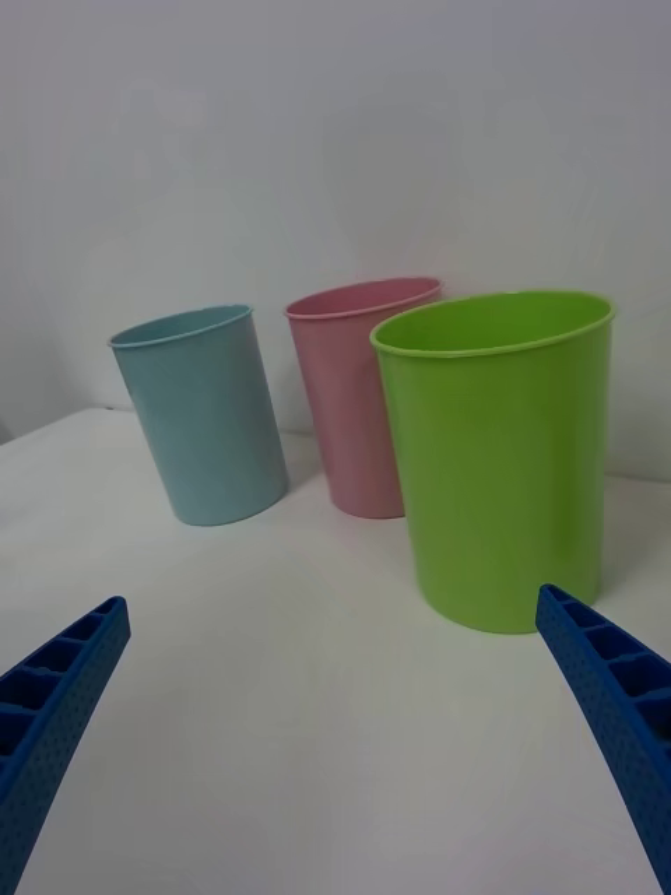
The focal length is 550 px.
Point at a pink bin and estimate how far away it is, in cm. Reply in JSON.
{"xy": [338, 368], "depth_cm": 51.5}
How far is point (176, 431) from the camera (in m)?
0.582
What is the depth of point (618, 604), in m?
0.413
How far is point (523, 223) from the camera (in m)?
0.517
